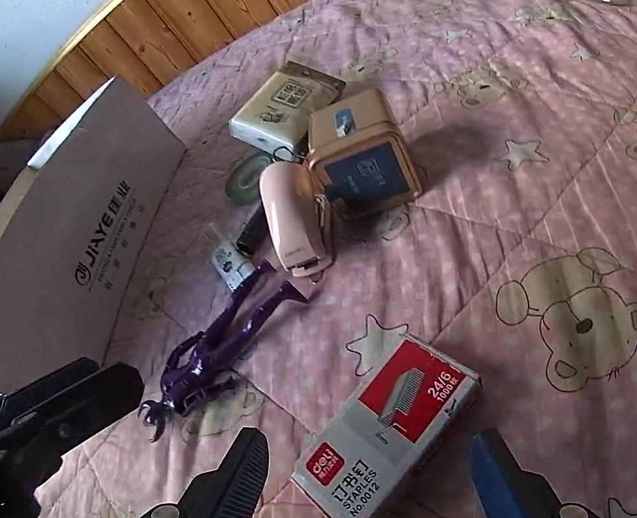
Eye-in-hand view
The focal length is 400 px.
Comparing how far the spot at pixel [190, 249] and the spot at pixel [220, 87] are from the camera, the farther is the spot at pixel [220, 87].
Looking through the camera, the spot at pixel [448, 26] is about 12.8 in away.
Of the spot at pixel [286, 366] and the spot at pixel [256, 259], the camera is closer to the spot at pixel [286, 366].
